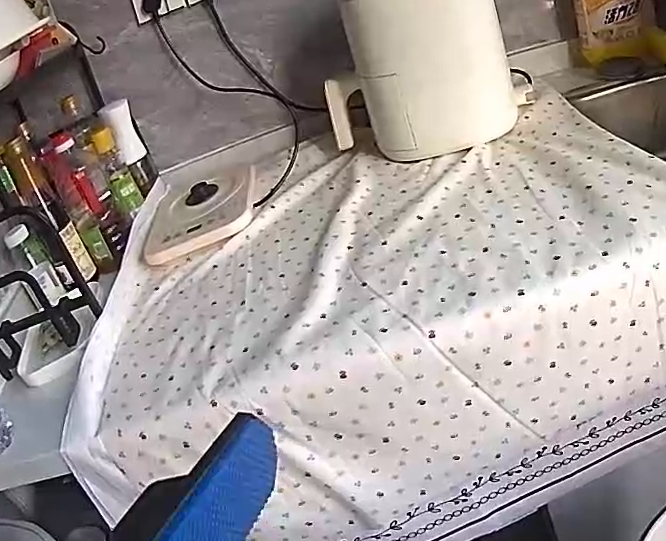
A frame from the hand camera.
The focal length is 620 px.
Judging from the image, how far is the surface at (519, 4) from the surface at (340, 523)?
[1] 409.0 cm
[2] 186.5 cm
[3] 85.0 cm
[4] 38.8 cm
[3] 85.0 cm
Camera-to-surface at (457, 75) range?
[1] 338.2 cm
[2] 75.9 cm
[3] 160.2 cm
[2] 75.9 cm
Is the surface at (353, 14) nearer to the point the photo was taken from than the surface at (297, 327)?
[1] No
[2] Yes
[1] No
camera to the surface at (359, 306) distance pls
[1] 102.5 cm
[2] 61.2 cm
[2] 61.2 cm
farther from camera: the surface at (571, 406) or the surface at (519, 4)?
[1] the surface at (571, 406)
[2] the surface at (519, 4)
[2] the surface at (519, 4)
